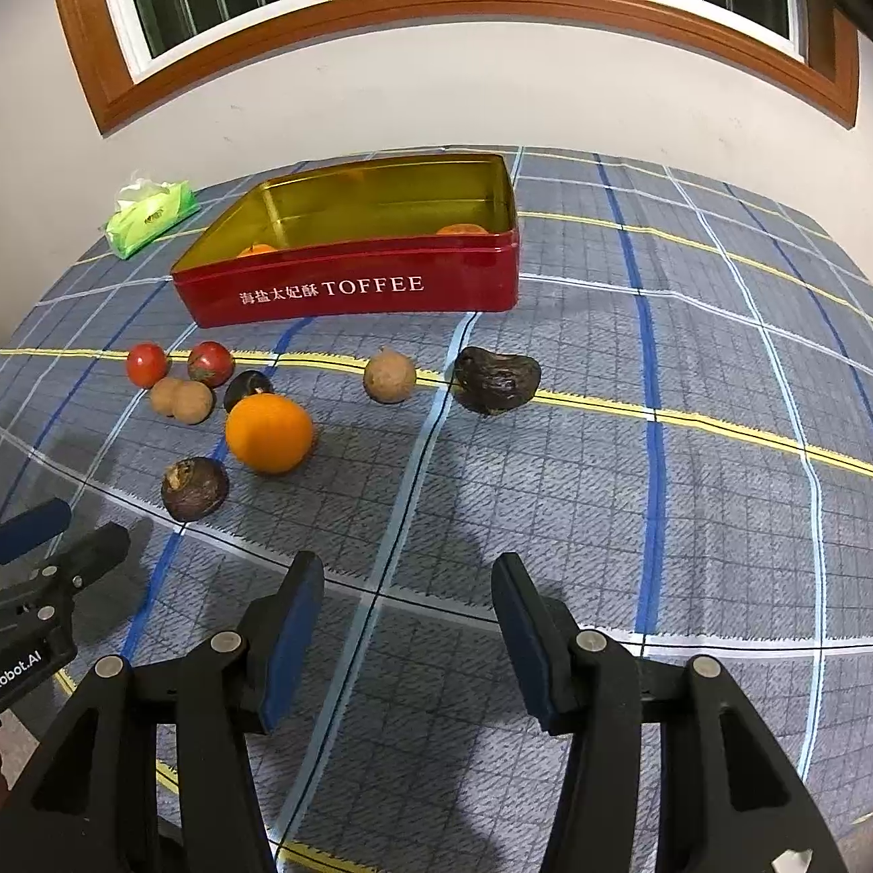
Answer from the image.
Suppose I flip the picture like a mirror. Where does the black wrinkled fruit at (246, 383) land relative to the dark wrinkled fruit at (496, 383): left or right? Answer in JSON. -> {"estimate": "right"}
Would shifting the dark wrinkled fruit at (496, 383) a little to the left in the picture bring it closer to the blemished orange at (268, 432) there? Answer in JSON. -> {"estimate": "yes"}
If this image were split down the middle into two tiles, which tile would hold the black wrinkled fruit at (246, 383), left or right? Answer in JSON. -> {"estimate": "left"}
